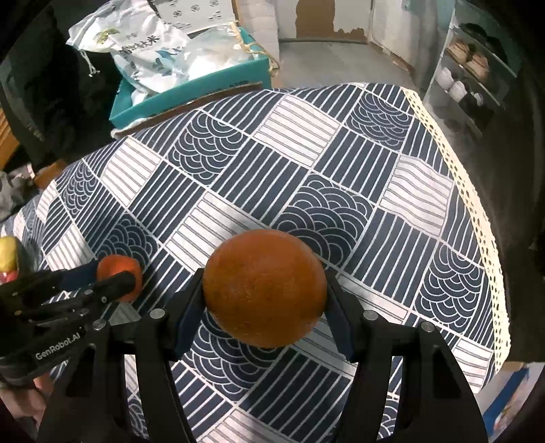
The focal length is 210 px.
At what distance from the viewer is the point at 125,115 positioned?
31.6 centimetres

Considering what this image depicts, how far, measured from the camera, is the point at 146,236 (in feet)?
0.635

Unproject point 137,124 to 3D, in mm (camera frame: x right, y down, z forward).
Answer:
(-258, -196, 342)

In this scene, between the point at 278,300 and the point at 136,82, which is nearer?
the point at 278,300

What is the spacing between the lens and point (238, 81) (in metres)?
0.343

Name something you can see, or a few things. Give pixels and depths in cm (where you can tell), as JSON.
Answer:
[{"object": "tangerine", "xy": [120, 263], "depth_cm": 14.4}, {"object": "lace hem", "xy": [477, 211]}, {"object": "teal box", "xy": [191, 92], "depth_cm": 33.0}, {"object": "yellow fruit", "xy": [9, 254]}]

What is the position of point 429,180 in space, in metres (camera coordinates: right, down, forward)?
(0.170, -0.041, 0.163)

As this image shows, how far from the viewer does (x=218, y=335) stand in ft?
0.501

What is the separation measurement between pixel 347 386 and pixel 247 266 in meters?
0.140

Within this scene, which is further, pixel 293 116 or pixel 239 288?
pixel 293 116

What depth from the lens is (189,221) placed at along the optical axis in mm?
196

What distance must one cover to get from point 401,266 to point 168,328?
17.7 centimetres

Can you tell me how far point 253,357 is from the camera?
14.2 cm

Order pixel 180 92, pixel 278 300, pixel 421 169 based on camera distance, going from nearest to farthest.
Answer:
pixel 278 300 < pixel 421 169 < pixel 180 92

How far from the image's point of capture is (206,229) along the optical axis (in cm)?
19.1

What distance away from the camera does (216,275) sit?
88 millimetres

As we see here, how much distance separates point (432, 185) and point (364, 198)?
0.081m

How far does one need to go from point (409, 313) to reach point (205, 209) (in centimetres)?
20.9
